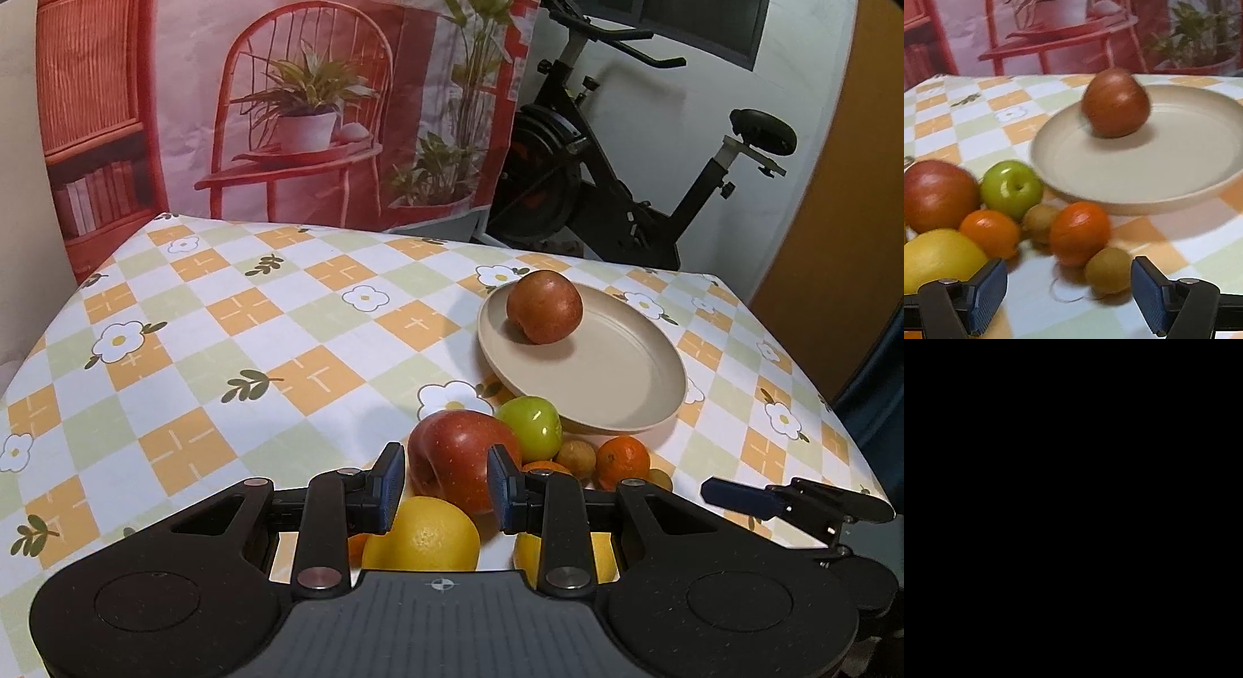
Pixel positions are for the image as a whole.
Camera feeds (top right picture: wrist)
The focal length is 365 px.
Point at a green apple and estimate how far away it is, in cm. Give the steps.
Location: (1010, 189)
Endpoints: (989, 168), (1029, 209)
Apparent span = sqrt((1029 - 989)^2 + (209 - 168)^2) = 57 px
Actual span ≈ 4.1 cm
Depth = focal length * actual span / apparent span = 365 * 4.1 / 57 = 26.3 cm
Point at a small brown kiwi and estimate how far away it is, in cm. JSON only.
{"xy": [1108, 270], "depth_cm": 19.2}
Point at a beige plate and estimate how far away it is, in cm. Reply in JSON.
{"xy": [1182, 175], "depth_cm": 27.3}
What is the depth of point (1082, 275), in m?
0.22
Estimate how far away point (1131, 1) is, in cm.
94.1
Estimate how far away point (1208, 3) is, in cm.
100.1
